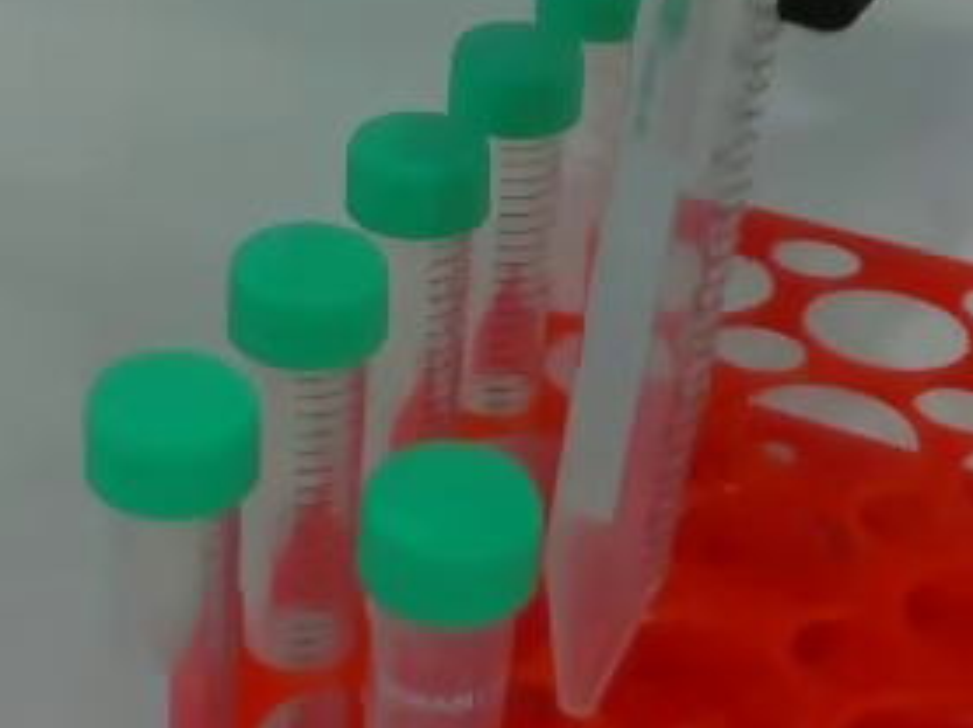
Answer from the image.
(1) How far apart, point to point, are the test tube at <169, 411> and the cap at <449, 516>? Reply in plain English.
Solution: Looks like 36 millimeters.
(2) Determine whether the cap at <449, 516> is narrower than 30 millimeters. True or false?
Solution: true
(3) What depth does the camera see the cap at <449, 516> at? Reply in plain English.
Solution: 231 millimeters or so.
